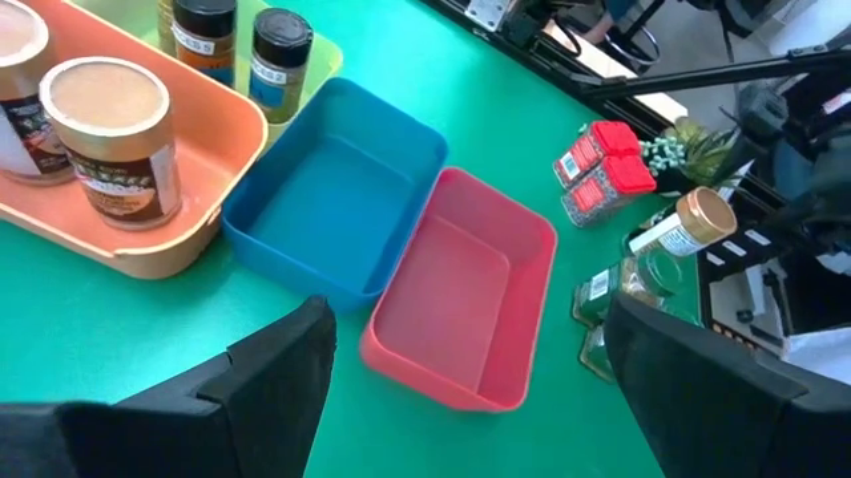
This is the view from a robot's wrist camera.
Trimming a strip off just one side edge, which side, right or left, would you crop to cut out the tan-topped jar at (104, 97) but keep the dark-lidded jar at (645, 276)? left
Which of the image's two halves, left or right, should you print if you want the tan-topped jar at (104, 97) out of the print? right
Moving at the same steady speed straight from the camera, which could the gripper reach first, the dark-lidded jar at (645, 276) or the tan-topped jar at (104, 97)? the tan-topped jar
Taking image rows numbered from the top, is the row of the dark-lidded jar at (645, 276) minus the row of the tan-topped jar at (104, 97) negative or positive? positive
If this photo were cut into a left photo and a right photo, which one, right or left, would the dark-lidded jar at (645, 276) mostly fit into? right
